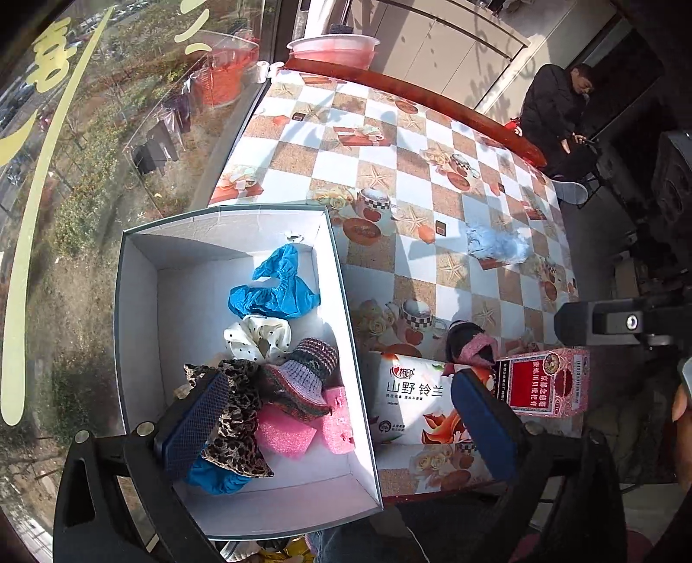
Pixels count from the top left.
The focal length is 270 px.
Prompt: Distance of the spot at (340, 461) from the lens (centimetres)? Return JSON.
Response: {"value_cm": 26.6}

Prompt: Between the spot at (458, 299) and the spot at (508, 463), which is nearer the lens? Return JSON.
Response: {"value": "spot at (508, 463)"}

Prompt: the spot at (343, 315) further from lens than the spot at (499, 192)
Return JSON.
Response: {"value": false}

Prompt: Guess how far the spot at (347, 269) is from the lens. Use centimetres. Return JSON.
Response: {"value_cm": 33.5}

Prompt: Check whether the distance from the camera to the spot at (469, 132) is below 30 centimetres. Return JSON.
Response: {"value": false}

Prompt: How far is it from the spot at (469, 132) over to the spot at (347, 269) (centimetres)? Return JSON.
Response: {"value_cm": 48.6}

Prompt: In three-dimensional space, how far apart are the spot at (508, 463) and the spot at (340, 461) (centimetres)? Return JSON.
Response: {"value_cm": 25.7}

